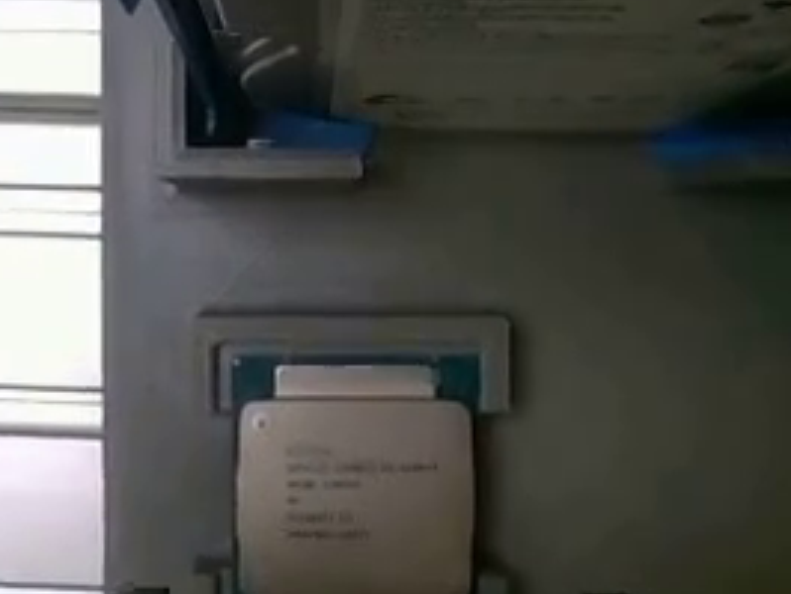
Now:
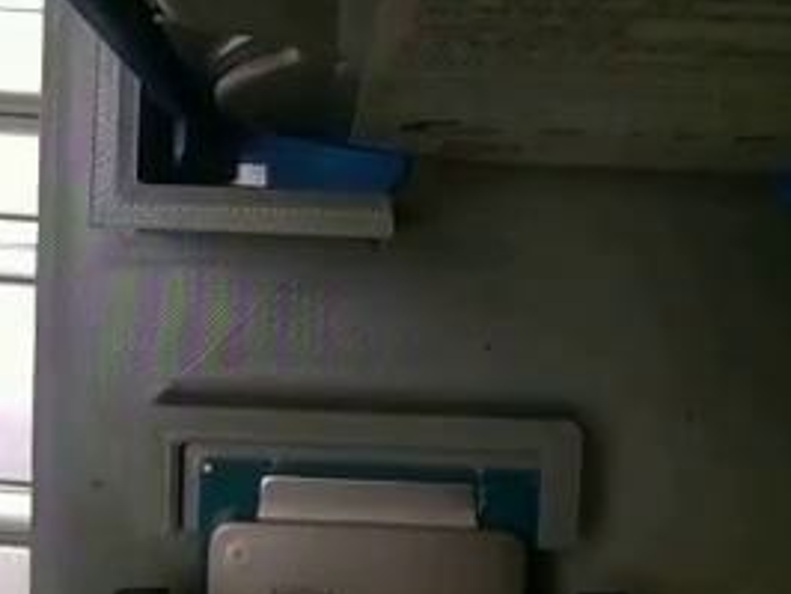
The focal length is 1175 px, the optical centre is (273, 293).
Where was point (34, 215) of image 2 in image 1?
[97, 185]
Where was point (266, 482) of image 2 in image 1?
[279, 370]
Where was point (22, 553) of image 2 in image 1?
[93, 443]
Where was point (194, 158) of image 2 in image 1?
[221, 131]
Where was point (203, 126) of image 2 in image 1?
[228, 109]
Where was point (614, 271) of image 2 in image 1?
[529, 207]
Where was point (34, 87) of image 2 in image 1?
[91, 89]
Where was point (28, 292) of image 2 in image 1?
[94, 244]
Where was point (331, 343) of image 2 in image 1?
[322, 269]
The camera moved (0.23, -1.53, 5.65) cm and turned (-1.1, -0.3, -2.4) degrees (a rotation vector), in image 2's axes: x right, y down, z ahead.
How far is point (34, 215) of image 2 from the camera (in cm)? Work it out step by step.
In image 1: (97, 185)
Lens distortion: small
Corrected for the turn = (97, 185) rotated by (1.1, 0.3, 2.4) degrees = (108, 155)
Disparity in x = 108 - 34 = 74 px
Pixels from centre = 108 - 273 = -165 px
Depth = (focal length * move right - pixels from centre * move ahead) / disparity = (1175 * 0.23 - (-165) * 5.65) / 74 = (270.25 - (-932.25)) / 74 = 1202.5 / 74 = 16.2 cm
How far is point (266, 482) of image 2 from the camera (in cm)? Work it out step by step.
In image 1: (279, 370)
Lens distortion: small
Corrected for the turn = (279, 370) rotated by (1.1, 0.3, 2.4) degrees = (282, 348)
Disparity in y = 348 - 482 = -134 px
Pixels from centre = 348 - 293 = 55 px
Depth = (focal length * move down - pixels from centre * move ahead) / disparity = (1175 * (-1.53) - 55 * 5.65) / (-134) = (-1797.75 - 310.75) / (-134) = -2108.5 / (-134) = 15.7 cm
